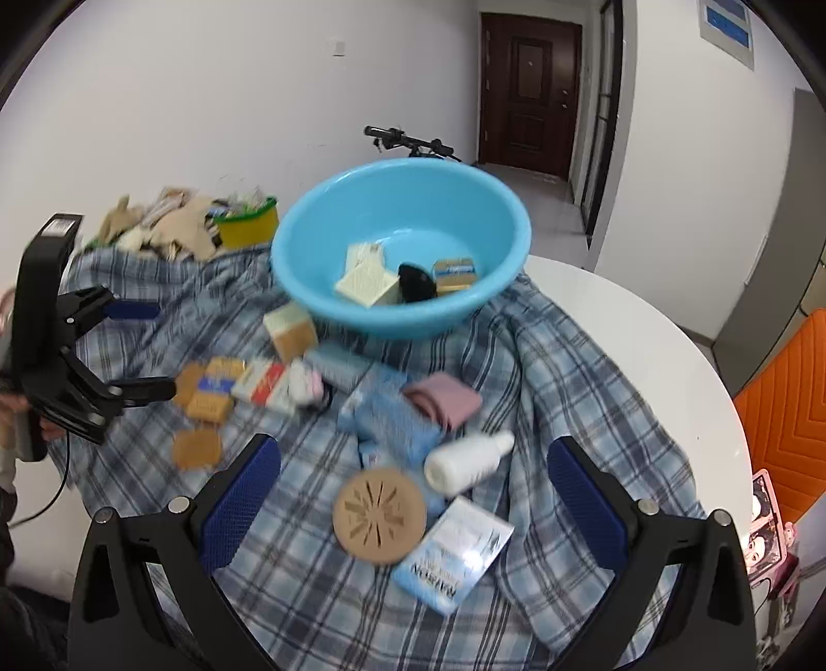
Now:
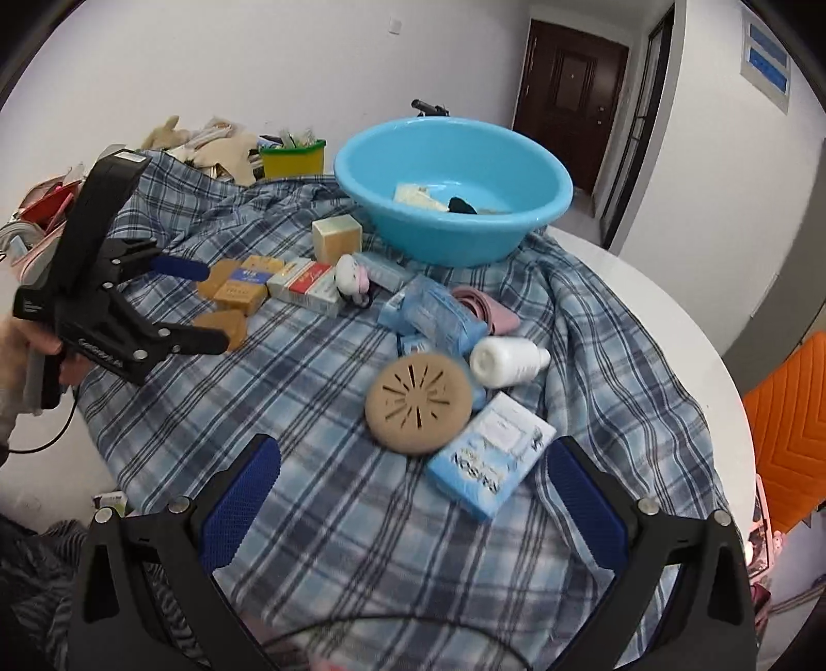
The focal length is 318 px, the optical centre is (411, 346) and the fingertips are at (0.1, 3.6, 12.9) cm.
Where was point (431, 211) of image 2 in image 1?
[375, 306]
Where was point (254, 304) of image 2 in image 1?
[223, 417]
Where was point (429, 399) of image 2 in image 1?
[386, 517]
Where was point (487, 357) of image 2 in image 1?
[437, 471]
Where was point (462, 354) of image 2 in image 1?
[417, 462]
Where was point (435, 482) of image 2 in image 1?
[401, 587]
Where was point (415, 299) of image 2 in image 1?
[367, 407]
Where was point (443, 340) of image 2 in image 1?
[397, 451]
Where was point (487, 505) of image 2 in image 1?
[445, 606]
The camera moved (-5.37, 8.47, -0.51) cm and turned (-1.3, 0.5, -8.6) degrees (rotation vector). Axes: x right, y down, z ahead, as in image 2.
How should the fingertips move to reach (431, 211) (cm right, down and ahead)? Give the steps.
In image 1: (375, 306)
Lens distortion: too large to triangulate
Depth by eye ≈ 28.2 cm
Right of the camera ≈ 2.0 cm
Down from the camera ≈ -12.7 cm
Offset = (right, down, depth) - fingertips = (2.0, -12.7, 28.2) - (0.1, 3.6, 12.9) = (1.9, -16.3, 15.3) cm
Between the fingers? no
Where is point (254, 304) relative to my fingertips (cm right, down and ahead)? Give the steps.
In image 1: (223, 417)
Lens distortion: too large to triangulate
Depth by eye ≈ 31.0 cm
Right of the camera ≈ -16.8 cm
Down from the camera ≈ -4.4 cm
Offset = (right, down, depth) - fingertips = (-16.8, -4.4, 31.0) - (0.1, 3.6, 12.9) = (-16.9, -8.0, 18.1) cm
Between the fingers? no
